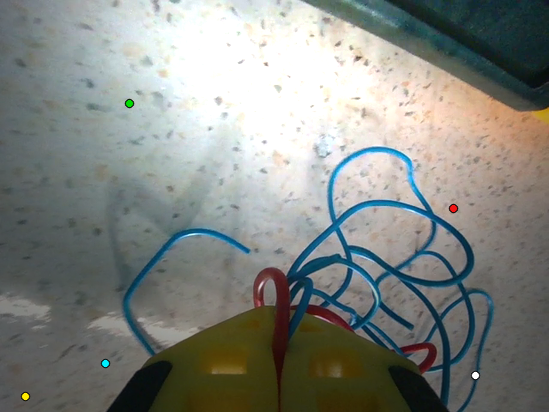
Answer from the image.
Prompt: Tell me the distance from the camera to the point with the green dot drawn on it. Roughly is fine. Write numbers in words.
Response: nine centimetres

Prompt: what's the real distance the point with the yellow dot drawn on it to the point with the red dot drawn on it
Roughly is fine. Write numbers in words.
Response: seventeen centimetres

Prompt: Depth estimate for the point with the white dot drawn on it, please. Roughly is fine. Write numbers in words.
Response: twenty centimetres

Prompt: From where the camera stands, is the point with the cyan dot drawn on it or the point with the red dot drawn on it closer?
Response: the point with the cyan dot drawn on it

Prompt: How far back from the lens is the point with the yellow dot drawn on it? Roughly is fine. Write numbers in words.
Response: ten centimetres

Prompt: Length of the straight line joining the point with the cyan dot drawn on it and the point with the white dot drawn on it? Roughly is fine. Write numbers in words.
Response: twenty centimetres

